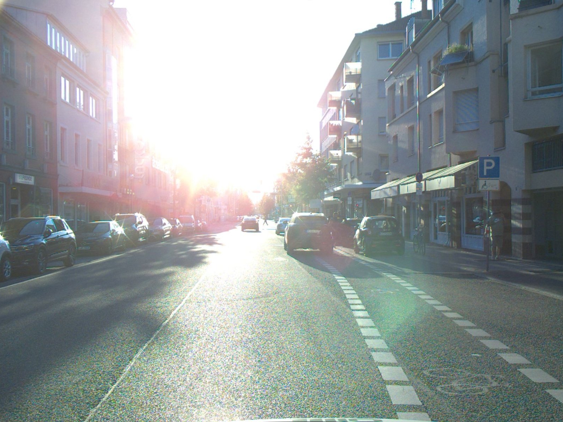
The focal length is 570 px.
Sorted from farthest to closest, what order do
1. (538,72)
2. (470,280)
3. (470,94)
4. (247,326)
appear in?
(470,94)
(538,72)
(470,280)
(247,326)

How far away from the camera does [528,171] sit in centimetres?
1897

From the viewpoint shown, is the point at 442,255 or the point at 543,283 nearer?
the point at 543,283

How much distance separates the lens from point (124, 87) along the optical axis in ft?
154

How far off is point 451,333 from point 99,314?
17.9ft

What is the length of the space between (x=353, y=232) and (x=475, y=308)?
1958 cm

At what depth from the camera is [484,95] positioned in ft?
73.5

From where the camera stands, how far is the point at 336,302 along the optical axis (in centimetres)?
1035

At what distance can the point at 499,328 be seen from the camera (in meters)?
7.91

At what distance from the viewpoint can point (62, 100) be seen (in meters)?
32.4

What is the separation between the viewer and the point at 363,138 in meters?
48.8

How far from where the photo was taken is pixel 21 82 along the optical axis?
26995mm

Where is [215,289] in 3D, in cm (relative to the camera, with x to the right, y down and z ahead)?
(-140, 160, 1222)

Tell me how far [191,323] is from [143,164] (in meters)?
43.5

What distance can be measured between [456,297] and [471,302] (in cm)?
61

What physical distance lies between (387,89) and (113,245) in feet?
72.2

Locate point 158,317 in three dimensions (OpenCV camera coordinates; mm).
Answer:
(-1884, 1549, 8807)

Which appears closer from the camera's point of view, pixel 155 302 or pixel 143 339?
pixel 143 339

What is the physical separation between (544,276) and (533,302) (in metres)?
4.27

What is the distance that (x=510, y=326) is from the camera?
315 inches

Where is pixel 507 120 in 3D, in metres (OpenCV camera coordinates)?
(8.79, -3.34, 21.68)

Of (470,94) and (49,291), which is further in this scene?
(470,94)

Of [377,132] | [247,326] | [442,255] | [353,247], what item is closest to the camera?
[247,326]
